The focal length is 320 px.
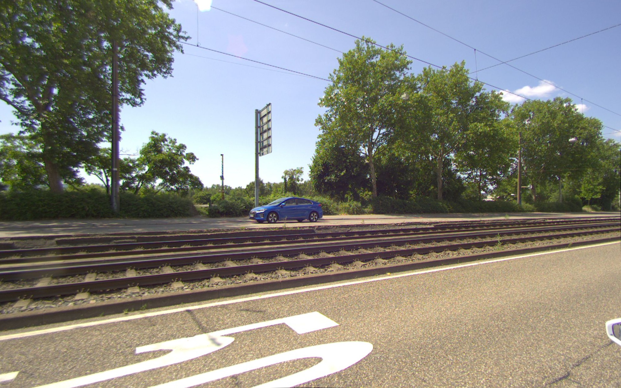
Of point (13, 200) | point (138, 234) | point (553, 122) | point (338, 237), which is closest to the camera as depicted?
point (138, 234)

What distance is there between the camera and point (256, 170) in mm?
24359

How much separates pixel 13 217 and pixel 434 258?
20.6m

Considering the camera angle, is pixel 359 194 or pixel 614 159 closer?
pixel 359 194

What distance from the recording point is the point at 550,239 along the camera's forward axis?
1132cm

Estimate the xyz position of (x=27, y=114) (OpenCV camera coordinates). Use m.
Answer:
(-15.46, -4.24, 17.27)

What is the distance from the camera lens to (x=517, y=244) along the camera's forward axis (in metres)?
10.2

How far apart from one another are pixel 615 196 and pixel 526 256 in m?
99.1

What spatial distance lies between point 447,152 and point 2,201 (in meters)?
44.7

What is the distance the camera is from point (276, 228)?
1235 cm

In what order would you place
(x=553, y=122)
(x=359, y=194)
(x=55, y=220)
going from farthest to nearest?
(x=553, y=122) → (x=359, y=194) → (x=55, y=220)

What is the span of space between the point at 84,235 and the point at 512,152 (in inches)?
1773

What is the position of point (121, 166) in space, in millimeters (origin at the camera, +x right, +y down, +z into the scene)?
(-14594, -2208, 24283)

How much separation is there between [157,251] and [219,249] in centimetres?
143

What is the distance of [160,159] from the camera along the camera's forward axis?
27.5 meters

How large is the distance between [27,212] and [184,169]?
46.6ft

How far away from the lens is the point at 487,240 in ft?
35.0

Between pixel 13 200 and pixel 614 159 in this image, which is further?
pixel 614 159

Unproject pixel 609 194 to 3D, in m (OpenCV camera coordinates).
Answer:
(62.47, -0.37, 67.13)

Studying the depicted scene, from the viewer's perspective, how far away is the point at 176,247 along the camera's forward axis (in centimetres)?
849

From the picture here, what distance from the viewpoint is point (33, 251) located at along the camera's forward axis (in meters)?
8.07

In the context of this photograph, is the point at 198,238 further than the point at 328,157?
No

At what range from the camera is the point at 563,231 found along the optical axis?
13.9 metres
